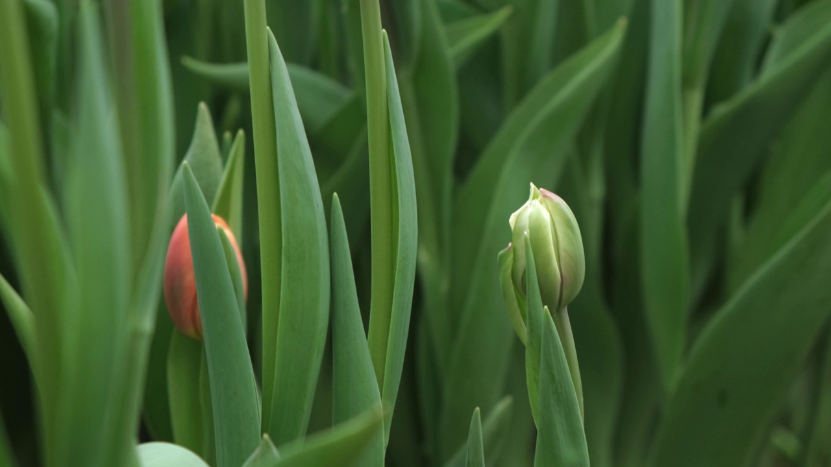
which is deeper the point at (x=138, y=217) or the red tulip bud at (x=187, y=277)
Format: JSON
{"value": "red tulip bud at (x=187, y=277)"}
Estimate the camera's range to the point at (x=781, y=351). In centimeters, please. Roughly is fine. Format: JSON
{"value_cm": 71}
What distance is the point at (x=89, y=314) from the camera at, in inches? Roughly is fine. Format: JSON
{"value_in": 14}
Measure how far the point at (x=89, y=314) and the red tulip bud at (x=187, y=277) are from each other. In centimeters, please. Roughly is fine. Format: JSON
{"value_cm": 14}
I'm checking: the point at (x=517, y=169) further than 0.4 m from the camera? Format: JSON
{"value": true}
